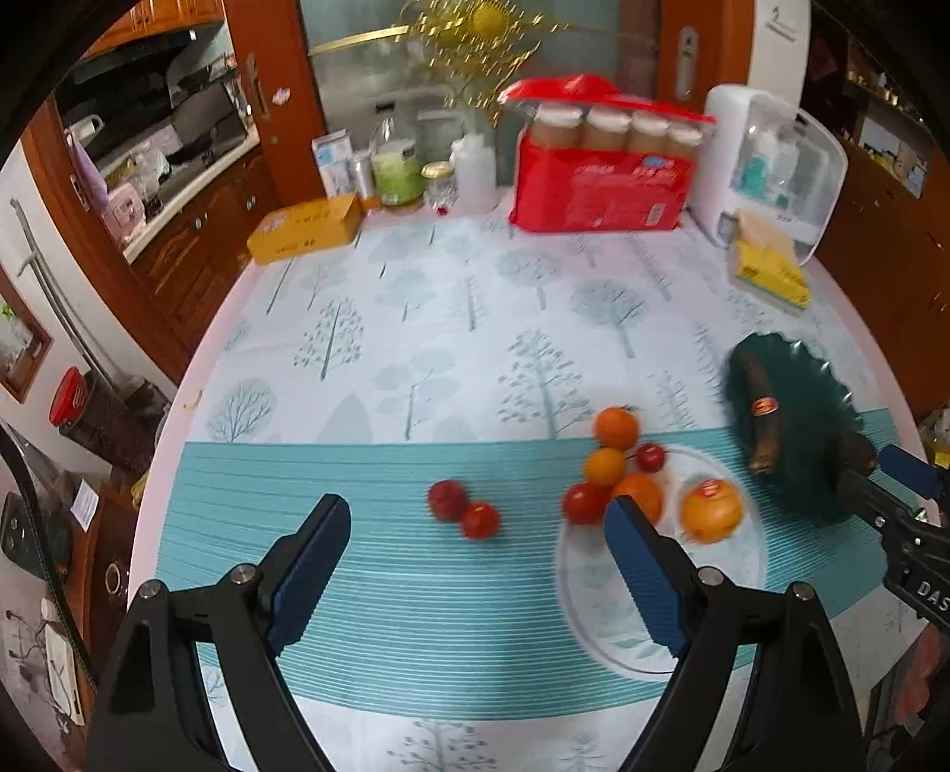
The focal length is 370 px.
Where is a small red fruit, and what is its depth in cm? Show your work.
Location: (480, 521)
Opposite edges: (460, 520), (500, 520)
Apparent size = 500 − 460 = 40 px
Actual size ≈ 2.9 cm
Depth = focal length × actual size / apparent size = 370 × 2.9 / 40 = 26.8 cm
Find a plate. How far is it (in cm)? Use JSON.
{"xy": [601, 614], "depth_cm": 22.4}
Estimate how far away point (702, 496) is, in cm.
22.5
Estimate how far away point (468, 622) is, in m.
0.229
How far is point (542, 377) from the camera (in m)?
0.341
